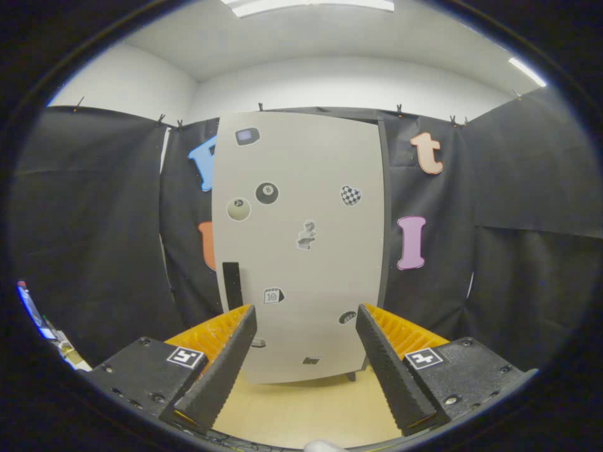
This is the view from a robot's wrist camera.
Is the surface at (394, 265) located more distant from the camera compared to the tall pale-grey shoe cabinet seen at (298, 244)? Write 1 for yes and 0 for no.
1

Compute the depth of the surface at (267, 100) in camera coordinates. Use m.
Its depth is about 1.104 m.

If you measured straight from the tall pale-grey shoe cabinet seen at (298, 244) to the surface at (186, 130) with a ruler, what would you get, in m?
Roughly 1.277 m.

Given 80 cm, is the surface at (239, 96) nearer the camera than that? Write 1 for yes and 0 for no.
0

